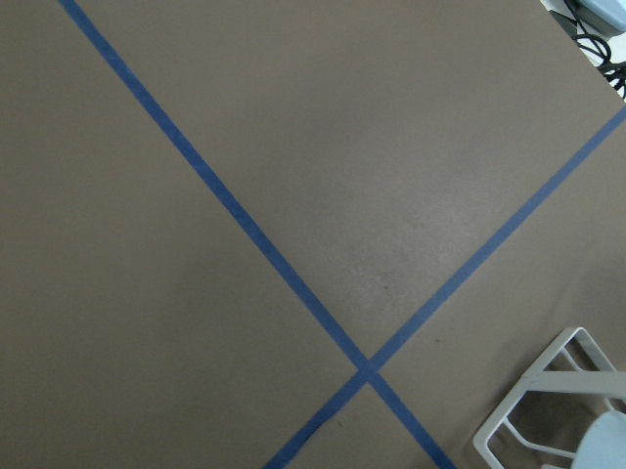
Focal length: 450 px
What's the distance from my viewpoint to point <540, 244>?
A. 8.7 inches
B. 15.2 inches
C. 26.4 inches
B
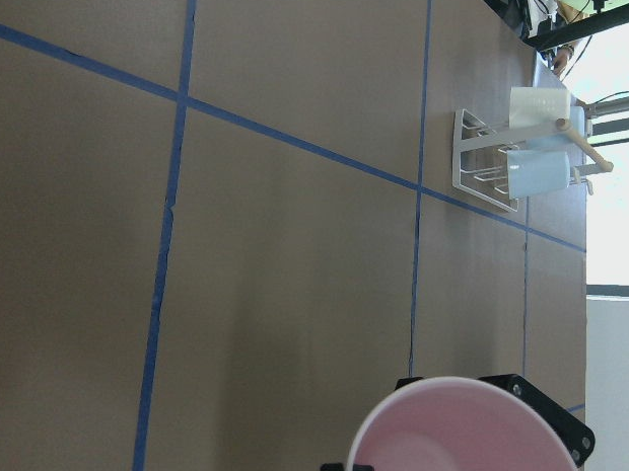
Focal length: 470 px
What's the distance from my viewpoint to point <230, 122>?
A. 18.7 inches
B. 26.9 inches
A
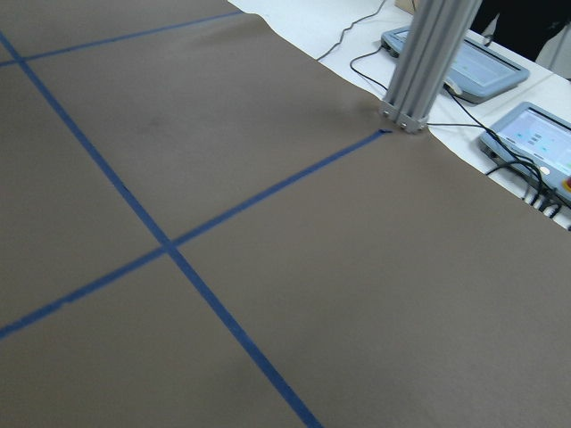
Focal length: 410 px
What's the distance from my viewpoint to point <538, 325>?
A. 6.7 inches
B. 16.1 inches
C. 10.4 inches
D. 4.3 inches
B
